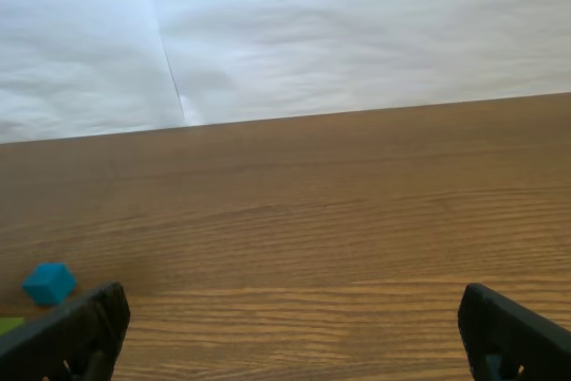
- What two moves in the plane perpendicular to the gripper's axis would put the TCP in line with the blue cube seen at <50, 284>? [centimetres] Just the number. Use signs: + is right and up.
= -22.3, -14.7
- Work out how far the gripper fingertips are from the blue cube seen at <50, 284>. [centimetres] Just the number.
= 31.1
